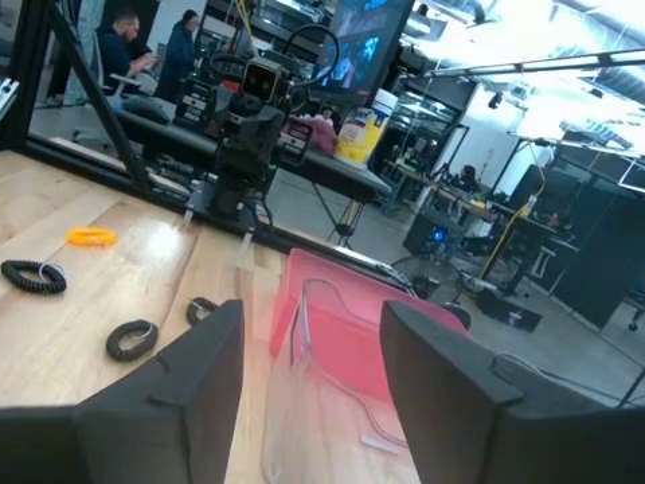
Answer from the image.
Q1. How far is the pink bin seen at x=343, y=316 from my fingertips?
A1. The pink bin is 13.0 inches away.

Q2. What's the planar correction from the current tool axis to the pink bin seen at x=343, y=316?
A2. The gripper should go 2.2 inches right and 6.4 inches down.

